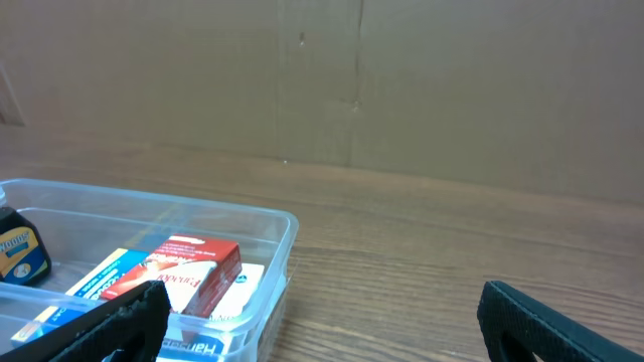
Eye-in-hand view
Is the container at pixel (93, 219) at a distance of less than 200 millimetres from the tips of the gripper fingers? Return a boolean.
false
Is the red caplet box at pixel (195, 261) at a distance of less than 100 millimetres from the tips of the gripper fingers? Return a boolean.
false
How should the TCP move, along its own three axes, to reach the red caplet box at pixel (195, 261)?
left: 102 millimetres / down: 102 millimetres / forward: 143 millimetres
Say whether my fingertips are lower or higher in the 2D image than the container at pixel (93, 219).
lower
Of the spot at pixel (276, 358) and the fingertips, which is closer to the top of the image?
the fingertips
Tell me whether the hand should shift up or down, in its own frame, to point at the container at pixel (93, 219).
down
